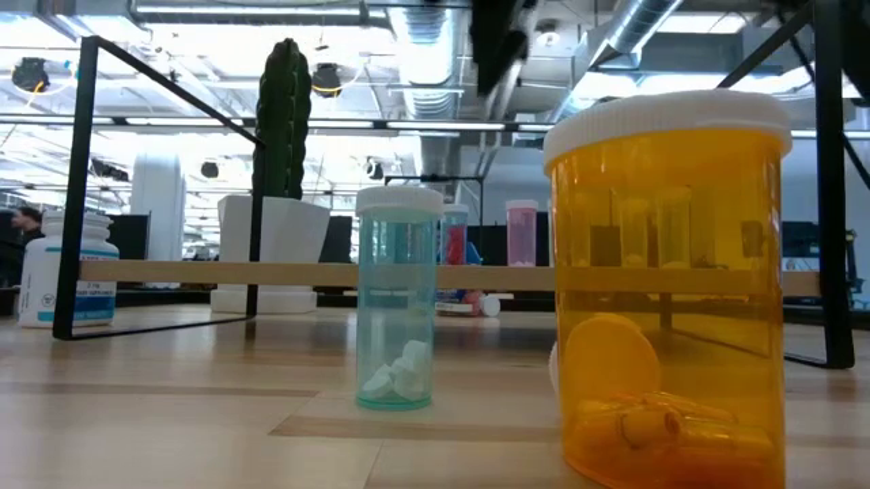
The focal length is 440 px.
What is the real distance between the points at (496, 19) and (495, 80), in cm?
6.1
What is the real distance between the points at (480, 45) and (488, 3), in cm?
3.3
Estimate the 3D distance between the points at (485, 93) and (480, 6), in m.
0.07
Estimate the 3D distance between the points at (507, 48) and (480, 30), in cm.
6.8
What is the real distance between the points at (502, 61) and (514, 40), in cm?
2.6
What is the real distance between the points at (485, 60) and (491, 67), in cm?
5.7
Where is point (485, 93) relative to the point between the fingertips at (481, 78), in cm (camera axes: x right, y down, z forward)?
0.6, 0.6, 2.2
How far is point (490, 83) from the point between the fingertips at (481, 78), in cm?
2.5
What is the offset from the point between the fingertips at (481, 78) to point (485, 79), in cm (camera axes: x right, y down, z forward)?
0.6, -0.8, 2.4
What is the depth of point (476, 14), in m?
0.35
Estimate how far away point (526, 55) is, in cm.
46.0
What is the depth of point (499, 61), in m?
0.41
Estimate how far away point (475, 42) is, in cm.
35.6
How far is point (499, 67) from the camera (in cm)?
40.8
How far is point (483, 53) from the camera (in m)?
0.36
